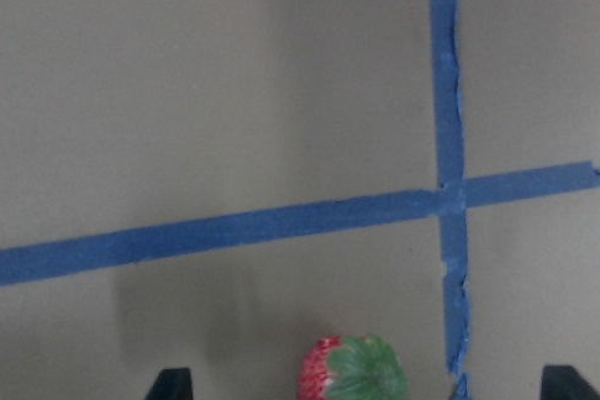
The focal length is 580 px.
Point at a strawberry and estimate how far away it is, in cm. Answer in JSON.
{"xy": [353, 382], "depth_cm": 16.2}
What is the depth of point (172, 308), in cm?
17.2
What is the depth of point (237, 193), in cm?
17.0
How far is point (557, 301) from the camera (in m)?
0.210
